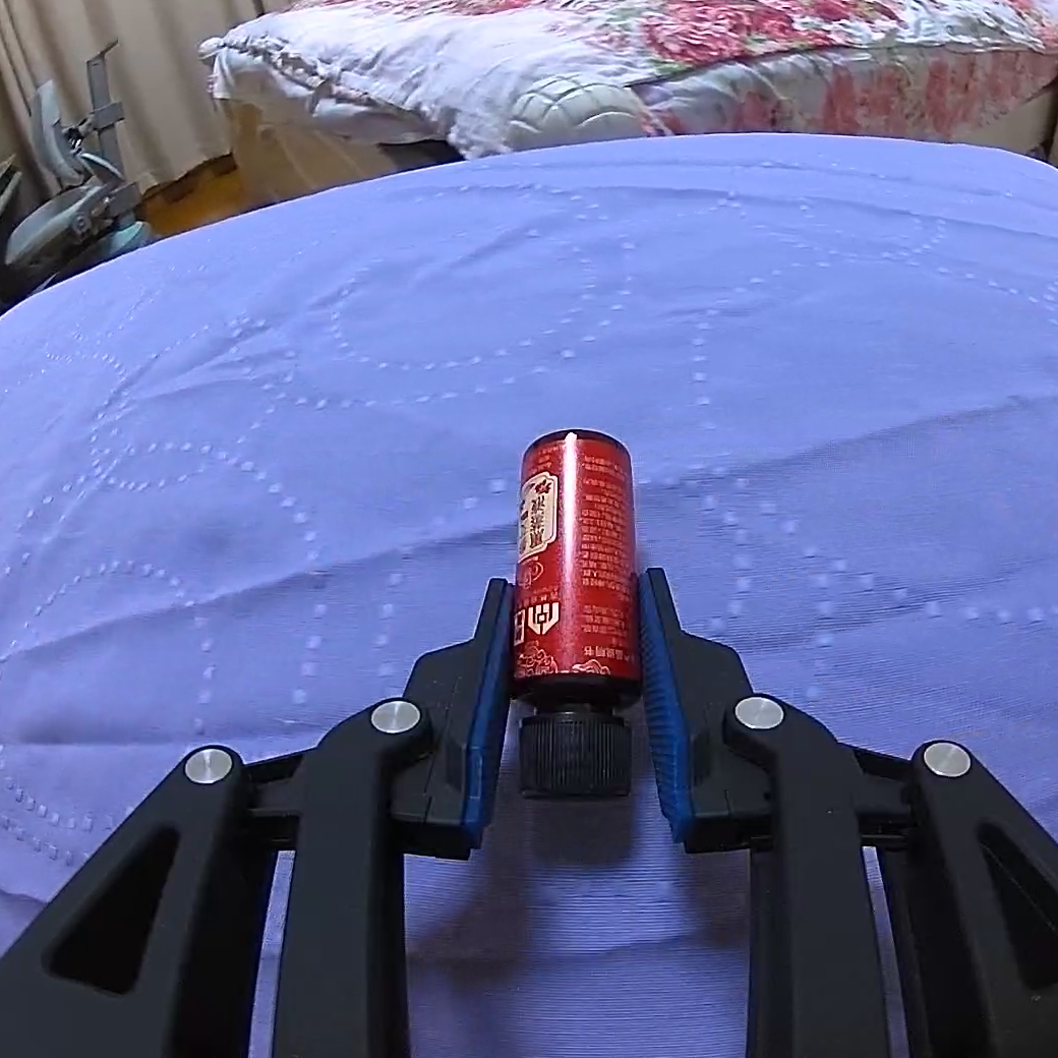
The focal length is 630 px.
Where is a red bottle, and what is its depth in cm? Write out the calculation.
Position in the image: (574, 574)
Endpoints: (514, 613), (636, 613)
Size in pixels = 636 - 514 = 122 px
True size ≈ 2.1 cm
Depth = focal length × true size / size in pixels = 630 × 2.1 / 122 = 10.8 cm
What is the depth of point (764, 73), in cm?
47.6
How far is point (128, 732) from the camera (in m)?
0.118
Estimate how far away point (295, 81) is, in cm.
70.8
